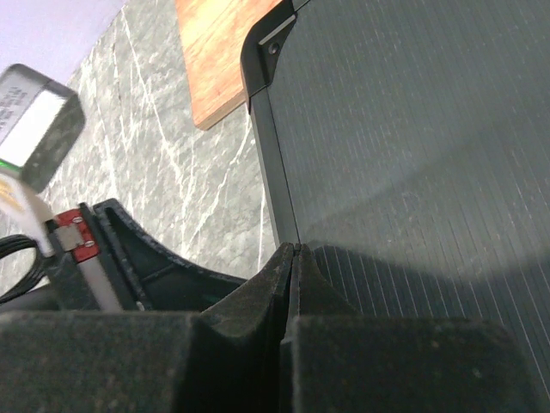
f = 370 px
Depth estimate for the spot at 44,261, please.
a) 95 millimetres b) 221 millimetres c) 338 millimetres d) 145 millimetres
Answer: d) 145 millimetres
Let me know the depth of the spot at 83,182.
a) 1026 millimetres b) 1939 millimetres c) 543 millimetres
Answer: c) 543 millimetres
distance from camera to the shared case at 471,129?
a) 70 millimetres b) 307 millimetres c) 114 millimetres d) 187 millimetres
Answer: c) 114 millimetres
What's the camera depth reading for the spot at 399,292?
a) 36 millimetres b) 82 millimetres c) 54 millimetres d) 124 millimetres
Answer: d) 124 millimetres
